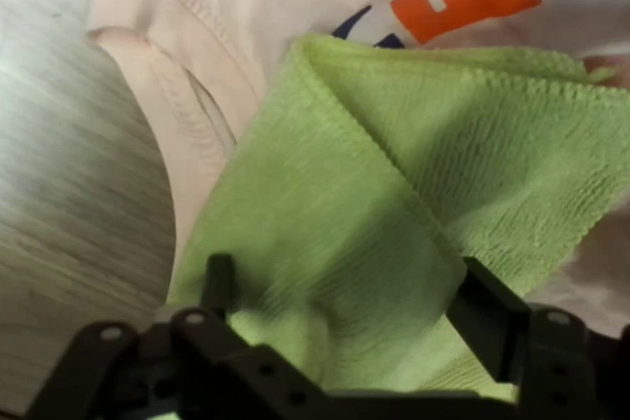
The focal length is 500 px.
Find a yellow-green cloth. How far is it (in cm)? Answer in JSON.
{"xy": [425, 158], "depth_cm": 13.7}
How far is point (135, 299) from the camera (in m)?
0.223
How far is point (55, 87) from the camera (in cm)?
18.6
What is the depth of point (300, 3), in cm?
17.2
